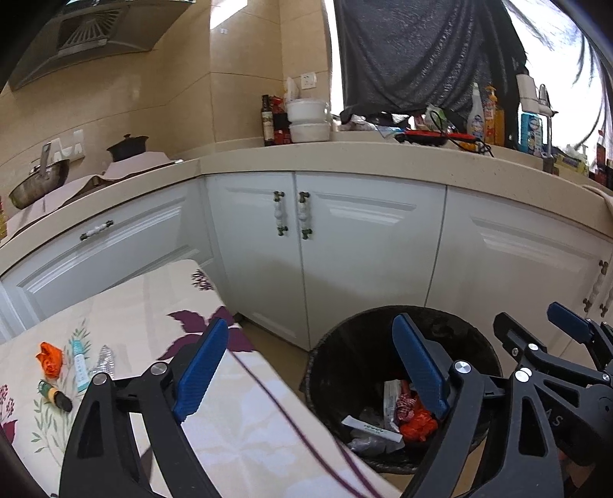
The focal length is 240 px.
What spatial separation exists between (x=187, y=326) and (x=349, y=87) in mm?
1149

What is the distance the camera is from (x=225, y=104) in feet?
2.508

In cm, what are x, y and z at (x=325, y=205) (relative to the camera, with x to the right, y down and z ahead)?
(3.6, -11.6, 52.3)

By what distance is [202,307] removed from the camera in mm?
284

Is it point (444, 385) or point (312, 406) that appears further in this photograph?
point (312, 406)

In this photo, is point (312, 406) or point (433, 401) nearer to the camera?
point (433, 401)

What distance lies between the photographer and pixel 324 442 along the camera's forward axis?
0.134 metres

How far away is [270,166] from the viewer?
0.538 meters

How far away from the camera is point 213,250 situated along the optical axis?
856mm

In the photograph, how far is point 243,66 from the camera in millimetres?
751

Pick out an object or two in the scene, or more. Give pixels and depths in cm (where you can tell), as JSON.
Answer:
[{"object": "flowered tablecloth", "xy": [249, 441], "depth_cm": 13.5}, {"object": "silver wrapper", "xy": [104, 360]}, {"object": "orange wad", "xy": [50, 360]}, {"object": "black trash bin", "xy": [356, 345], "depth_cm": 35.1}, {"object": "small dark bottle", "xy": [58, 395]}, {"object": "wok", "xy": [38, 184]}]

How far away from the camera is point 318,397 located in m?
0.261

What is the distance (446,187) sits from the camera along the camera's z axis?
358 mm

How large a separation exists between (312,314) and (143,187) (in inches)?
25.90

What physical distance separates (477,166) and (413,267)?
0.823ft

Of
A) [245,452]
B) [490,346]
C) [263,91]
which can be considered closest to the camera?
[245,452]

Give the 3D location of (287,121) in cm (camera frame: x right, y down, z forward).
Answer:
(-9.5, -59.2, 89.8)

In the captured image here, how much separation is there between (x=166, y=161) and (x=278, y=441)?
89.5 centimetres
